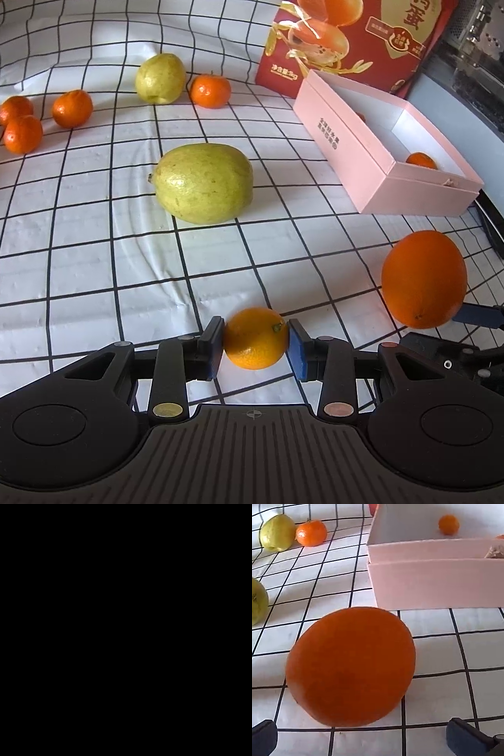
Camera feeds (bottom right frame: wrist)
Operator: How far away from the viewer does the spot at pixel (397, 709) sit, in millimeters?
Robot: roughly 169 millimeters
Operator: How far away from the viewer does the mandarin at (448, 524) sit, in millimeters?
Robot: roughly 329 millimeters
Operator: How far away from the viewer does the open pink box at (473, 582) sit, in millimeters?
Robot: roughly 209 millimeters
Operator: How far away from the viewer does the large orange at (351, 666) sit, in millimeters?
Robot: roughly 130 millimeters
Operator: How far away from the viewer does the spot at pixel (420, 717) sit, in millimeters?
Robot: roughly 162 millimeters
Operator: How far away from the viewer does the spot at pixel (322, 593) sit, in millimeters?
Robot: roughly 287 millimeters
